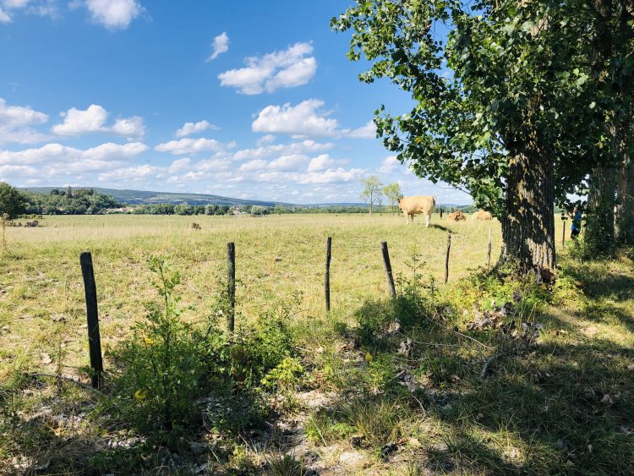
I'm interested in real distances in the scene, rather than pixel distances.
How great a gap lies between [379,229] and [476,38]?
63.9ft

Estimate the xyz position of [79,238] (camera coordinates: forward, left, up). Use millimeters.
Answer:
(17641, 11631, 0)

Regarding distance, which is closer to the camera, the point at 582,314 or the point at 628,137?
the point at 582,314

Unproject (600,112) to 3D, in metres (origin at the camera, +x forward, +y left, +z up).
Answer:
(7.03, -5.54, 2.45)

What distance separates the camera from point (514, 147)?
8.21 meters

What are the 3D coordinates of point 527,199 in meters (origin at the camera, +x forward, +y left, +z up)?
(8.27, -4.85, 0.89)

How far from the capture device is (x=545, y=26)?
304 inches

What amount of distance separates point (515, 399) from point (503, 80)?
228 inches

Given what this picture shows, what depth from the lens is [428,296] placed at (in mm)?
8609

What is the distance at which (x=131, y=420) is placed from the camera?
3852mm

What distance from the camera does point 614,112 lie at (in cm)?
775

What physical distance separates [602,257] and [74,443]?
45.1 feet

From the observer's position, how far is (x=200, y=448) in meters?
3.85

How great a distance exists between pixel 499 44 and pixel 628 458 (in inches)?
258

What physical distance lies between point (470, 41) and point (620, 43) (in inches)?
133

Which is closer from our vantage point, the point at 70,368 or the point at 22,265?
the point at 70,368

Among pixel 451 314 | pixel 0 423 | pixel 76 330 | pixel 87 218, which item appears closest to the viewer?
pixel 0 423

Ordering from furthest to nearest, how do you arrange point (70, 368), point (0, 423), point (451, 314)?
point (451, 314) → point (70, 368) → point (0, 423)

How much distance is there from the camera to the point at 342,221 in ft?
118

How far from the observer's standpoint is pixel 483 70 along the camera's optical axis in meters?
6.92

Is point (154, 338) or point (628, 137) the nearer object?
point (154, 338)

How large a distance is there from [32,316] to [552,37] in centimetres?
1299

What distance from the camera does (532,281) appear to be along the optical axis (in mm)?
8031
